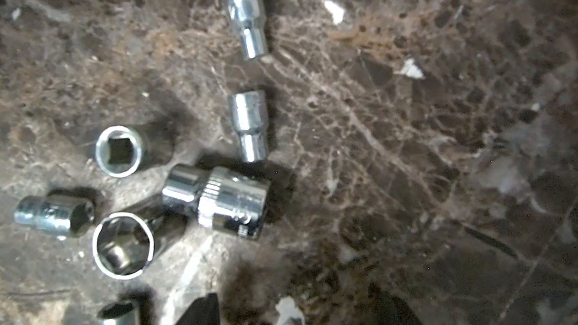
**Question:** If you spun the picture half a turn, which of the short socket near x=244, y=1 or the thin socket near x=57, y=213 would sit lower in the frame?
**Answer:** the short socket

**Question:** If you rotated the image a full 360 degrees, which side of the thin socket near x=57, y=213 would the short socket near x=244, y=1 be on, right or left?
**Answer:** right

